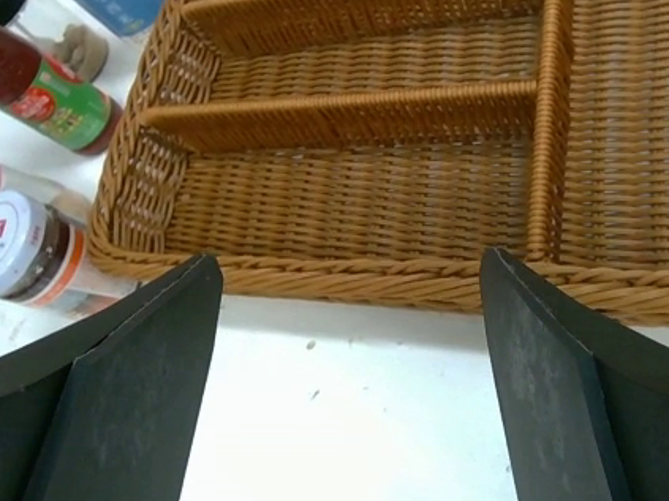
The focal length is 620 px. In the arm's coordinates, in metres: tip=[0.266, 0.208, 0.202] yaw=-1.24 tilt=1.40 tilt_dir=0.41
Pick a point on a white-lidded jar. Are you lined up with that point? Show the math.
White-lidded jar: pixel (21, 252)
Spot straight below the gripper: (519, 396)
Error right in the picture ≈ -0.245 m
Error up in the picture ≈ 0.083 m
Picture right, in the arm's axes = (cos(yaw), sin(yaw)) = (cos(-1.24), sin(-1.24)) = (0.325, -0.946)
Picture up, in the arm's axes = (-sin(yaw), cos(yaw)) = (0.946, 0.325)
Move = error right × picture right + error up × picture up = -0.245 × (0.325, -0.946) + 0.083 × (0.946, 0.325) = (-0.001, 0.259) m
Goal = tip + move = (0.266, 0.208) + (-0.001, 0.259) = (0.265, 0.467) m
Distance to move = √((-0.001)² + 0.259²) = 0.259 m
Lined up (within 0.02 m)? 0.259 ≥ 0.02, so no
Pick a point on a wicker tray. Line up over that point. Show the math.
Wicker tray: pixel (435, 52)
Spot straight below the gripper: (519, 396)
Error right in the picture ≈ -0.023 m
Error up in the picture ≈ 0.209 m
Picture right, in the arm's axes = (cos(yaw), sin(yaw)) = (cos(-1.24), sin(-1.24)) = (0.325, -0.946)
Picture up, in the arm's axes = (-sin(yaw), cos(yaw)) = (0.946, 0.325)
Move = error right × picture right + error up × picture up = -0.023 × (0.325, -0.946) + 0.209 × (0.946, 0.325) = (0.190, 0.090) m
Goal = tip + move = (0.266, 0.208) + (0.190, 0.090) = (0.456, 0.298) m
Distance to move = √(0.190² + 0.090²) = 0.210 m
Lined up before moving (within 0.02 m)? 0.210 ≥ 0.02, so no
